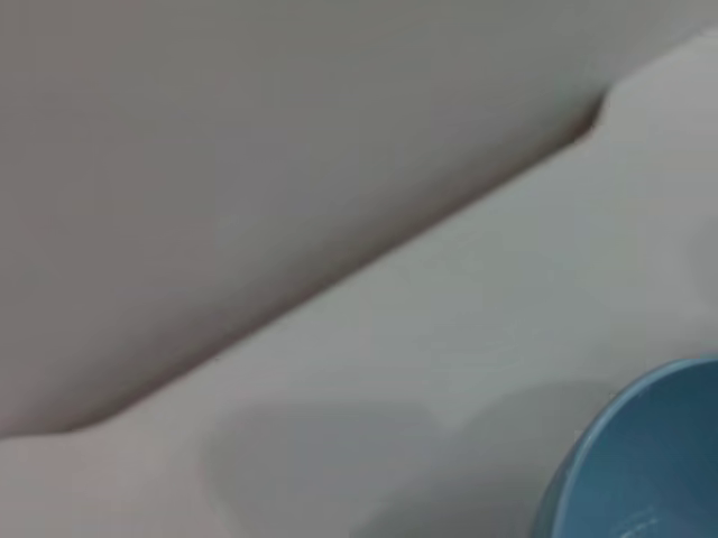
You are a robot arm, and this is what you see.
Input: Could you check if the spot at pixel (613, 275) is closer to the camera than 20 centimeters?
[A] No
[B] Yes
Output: [A]
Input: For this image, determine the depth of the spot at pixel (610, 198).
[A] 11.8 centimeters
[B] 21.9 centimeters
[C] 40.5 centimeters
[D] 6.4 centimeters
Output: [C]
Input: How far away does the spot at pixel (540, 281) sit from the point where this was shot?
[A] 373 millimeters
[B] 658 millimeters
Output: [A]
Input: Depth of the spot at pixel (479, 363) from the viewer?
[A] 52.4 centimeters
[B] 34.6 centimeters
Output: [B]
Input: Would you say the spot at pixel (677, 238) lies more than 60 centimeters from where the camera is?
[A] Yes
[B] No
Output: [B]
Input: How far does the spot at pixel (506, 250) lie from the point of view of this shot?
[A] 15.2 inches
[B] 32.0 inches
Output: [A]
